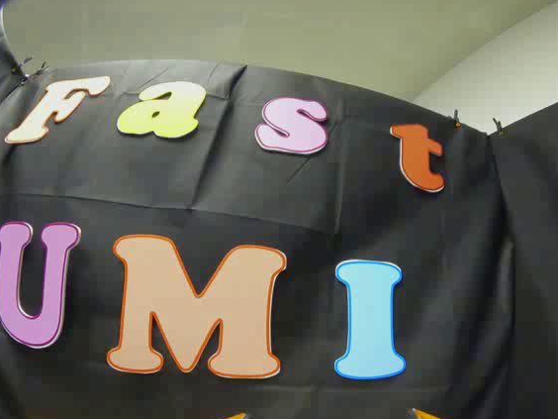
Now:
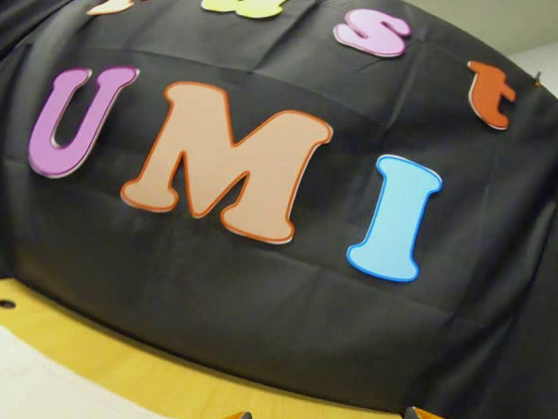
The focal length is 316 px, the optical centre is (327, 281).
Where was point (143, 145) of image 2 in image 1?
[111, 308]
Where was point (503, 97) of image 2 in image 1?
[431, 154]
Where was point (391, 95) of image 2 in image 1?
[329, 198]
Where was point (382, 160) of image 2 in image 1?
[340, 269]
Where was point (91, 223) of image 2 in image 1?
[86, 385]
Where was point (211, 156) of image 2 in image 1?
[180, 312]
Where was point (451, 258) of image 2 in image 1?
[431, 336]
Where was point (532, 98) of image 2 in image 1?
[457, 142]
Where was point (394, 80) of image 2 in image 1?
[327, 179]
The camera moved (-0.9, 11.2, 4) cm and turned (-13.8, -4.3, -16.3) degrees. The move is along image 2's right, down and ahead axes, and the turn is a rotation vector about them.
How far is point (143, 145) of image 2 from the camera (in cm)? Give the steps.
Same point in image 1: (111, 308)
Lens distortion: too large to triangulate
Estimated depth ≈ 48.7 cm
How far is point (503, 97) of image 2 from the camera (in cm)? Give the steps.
Same point in image 1: (431, 154)
Lens distortion: too large to triangulate
Estimated depth ≈ 69.9 cm
